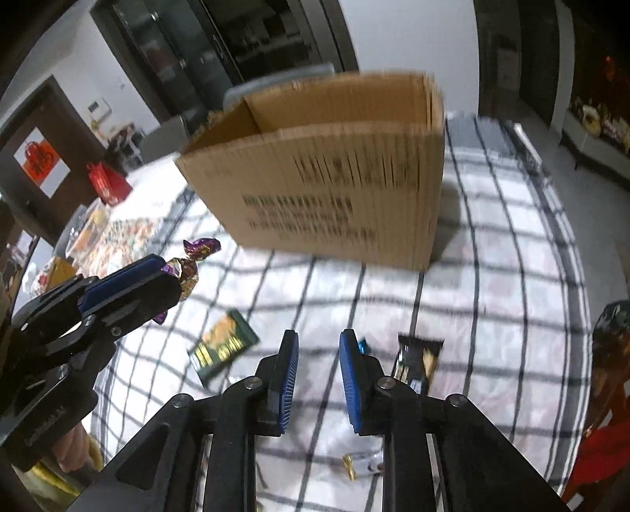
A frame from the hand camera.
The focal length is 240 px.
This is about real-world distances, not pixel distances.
Query: The point at x=427, y=110 is how far from the point at x=435, y=196?
Result: 12.4 cm
Query: Is the distance from the camera to the point at x=462, y=455 smaller than the distance from the camera to the point at x=216, y=407?
Result: yes
Query: Of the point at x=427, y=110 and the point at x=176, y=405, which sits deeper in the scene?
Result: the point at x=427, y=110
Query: Could you estimate how far the point at x=428, y=285 is from the camera?
Result: 22.0 cm
Query: Can you tell me which is farther away, the point at x=435, y=196 or the point at x=190, y=83?
Result: the point at x=190, y=83
Query: Calculate the distance from the point at x=428, y=285 to the point at x=462, y=455.
Result: 19.4 cm
